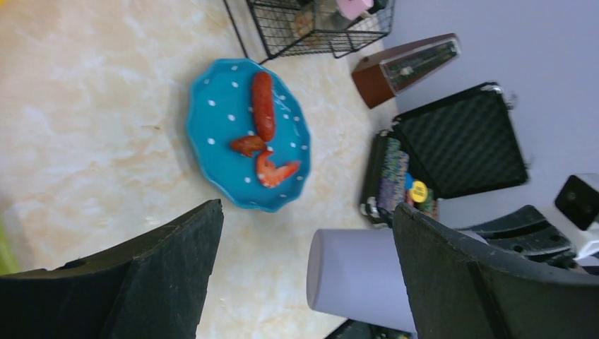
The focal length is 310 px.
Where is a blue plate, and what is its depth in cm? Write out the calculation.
Location: (221, 118)
Endpoints: (220, 59), (277, 209)
Size in the image = sqrt((277 - 220)**2 + (209 - 59)**2) = 160 px
Real size ~ 19.3 cm
Distance = focal length * real size / size in the image = 310 * 19.3 / 160 = 37.4 cm
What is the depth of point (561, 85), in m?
0.64
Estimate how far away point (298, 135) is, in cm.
45.9
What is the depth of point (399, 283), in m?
0.21
